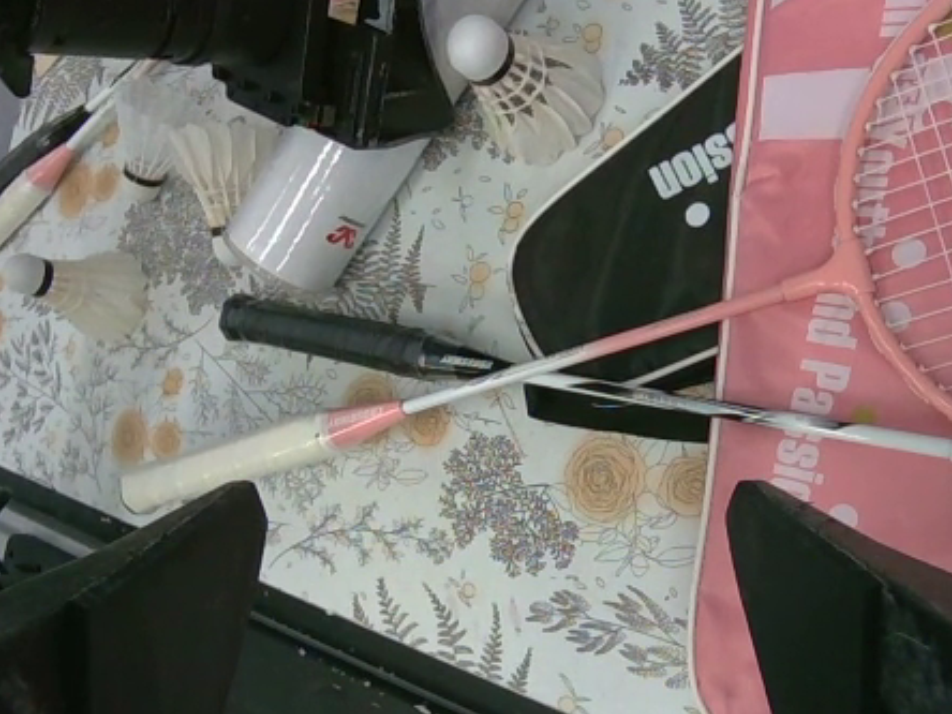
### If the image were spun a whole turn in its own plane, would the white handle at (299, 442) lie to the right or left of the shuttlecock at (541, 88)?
left

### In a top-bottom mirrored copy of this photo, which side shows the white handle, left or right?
left

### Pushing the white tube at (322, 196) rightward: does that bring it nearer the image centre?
yes

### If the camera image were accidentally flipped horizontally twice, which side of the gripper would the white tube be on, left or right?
left

